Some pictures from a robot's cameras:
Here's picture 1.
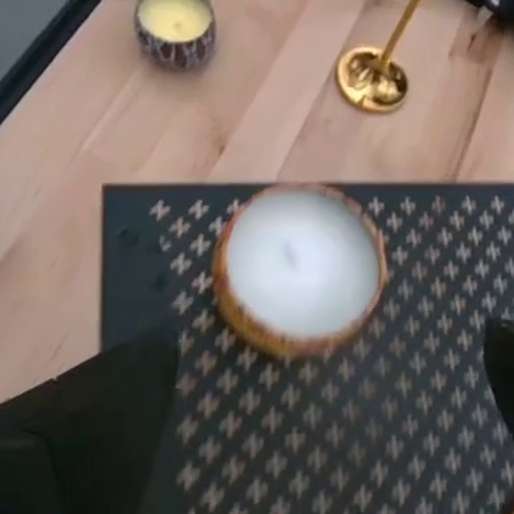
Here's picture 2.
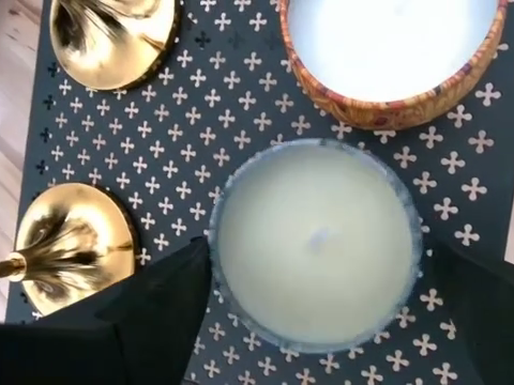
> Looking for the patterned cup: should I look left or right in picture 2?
Right
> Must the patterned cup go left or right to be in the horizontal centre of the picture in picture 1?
Right
